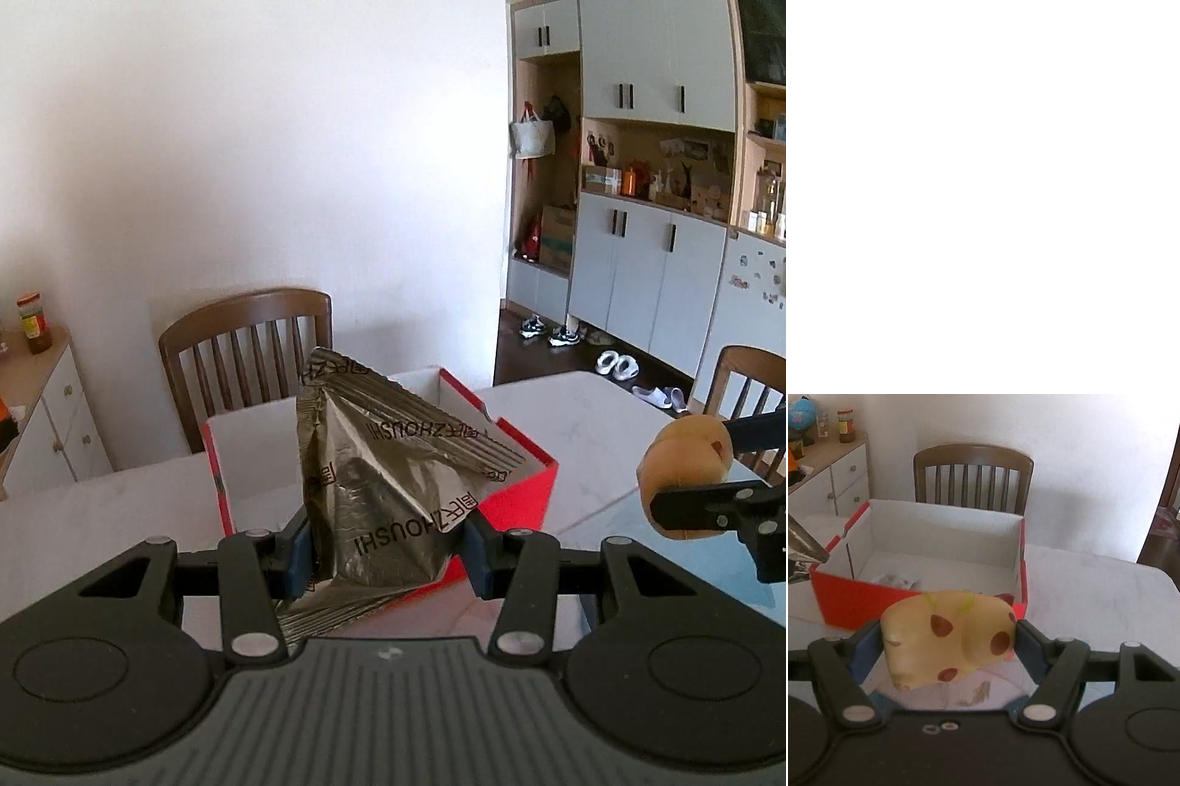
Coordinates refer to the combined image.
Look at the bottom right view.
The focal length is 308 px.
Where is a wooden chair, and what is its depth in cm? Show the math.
Position in the image: (974, 479)
Edges: (913, 468), (1030, 483)
Size in pixels = sqrt((1030 - 913)^2 + (483 - 468)^2) = 118 px
Real size: about 44.0 cm
Depth = focal length * real size / size in pixels = 308 * 44.0 / 118 = 114.8 cm
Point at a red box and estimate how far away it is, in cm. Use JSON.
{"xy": [859, 602], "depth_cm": 37.4}
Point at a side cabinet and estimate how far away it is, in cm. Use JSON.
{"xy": [834, 470], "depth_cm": 98.3}
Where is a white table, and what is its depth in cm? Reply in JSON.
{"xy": [1101, 602], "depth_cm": 48.4}
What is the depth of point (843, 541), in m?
0.448
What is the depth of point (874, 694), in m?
0.342
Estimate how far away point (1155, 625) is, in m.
0.435
